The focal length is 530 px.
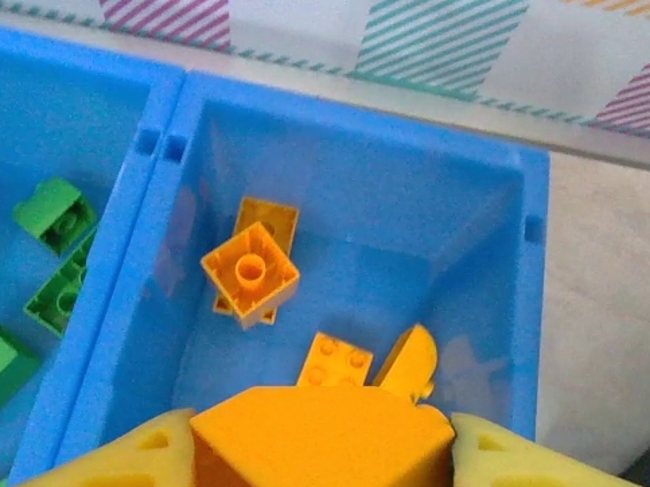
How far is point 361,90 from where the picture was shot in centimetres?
37.4

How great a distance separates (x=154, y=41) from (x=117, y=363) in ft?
0.897

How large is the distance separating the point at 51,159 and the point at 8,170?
0.038m

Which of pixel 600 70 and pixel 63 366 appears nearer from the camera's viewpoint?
pixel 63 366

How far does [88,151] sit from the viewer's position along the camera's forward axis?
0.267 meters

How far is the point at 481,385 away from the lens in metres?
0.208

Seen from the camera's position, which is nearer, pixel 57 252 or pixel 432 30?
pixel 57 252

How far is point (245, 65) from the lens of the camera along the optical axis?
0.371 meters

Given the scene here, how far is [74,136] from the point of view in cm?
25.5

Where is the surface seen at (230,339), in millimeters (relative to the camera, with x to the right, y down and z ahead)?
(-51, 52, 282)

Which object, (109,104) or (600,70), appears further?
(600,70)

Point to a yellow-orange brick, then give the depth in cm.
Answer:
(318, 441), 7.5 cm

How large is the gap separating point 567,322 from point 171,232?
9.53 inches

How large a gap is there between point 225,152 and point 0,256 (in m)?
0.148

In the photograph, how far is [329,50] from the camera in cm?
35.6

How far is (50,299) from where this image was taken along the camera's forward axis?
0.868 ft

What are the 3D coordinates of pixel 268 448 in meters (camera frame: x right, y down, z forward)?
(-0.008, 0.029, 0.073)

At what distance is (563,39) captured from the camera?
0.319 metres
